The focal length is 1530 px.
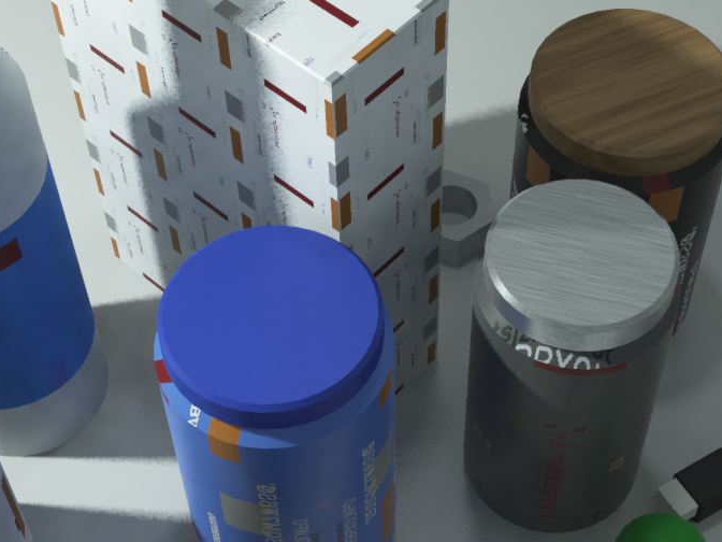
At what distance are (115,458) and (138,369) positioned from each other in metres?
0.047

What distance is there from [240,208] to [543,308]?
0.452 ft

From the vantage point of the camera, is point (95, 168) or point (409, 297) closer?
point (409, 297)

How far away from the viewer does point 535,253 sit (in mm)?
544

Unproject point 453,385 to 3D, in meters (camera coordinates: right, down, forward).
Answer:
(0.042, 0.052, 0.692)

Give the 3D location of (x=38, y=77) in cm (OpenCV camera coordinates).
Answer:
(-17.2, -10.2, 81.2)

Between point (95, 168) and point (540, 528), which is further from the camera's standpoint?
point (95, 168)

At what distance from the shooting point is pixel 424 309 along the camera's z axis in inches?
25.91

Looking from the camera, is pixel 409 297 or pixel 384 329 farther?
pixel 409 297

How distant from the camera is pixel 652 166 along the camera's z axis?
585mm

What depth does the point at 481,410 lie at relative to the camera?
1.969ft

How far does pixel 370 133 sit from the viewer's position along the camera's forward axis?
531mm

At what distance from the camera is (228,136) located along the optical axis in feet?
1.867

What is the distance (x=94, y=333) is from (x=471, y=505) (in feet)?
0.589

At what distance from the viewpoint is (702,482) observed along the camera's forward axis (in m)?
0.641

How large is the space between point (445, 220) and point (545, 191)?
0.622 ft

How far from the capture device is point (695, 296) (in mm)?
719
